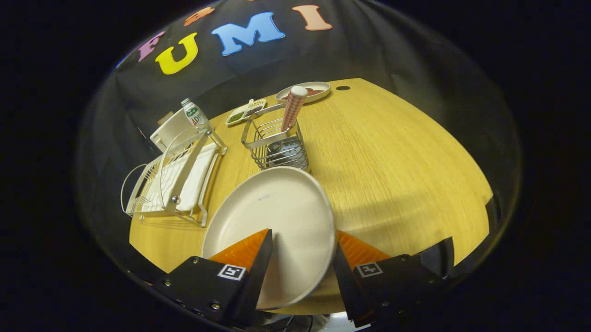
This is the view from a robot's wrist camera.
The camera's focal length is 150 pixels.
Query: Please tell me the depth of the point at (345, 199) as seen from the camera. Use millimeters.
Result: 189 millimeters from the camera.
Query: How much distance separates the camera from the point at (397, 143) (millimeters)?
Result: 231 millimeters from the camera.
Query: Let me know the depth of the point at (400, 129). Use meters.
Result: 0.25 meters.
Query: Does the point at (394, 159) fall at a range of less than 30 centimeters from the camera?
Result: Yep
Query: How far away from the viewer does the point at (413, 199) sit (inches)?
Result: Roughly 6 inches.
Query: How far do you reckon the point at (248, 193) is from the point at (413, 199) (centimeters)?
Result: Around 23 centimeters, point to point.
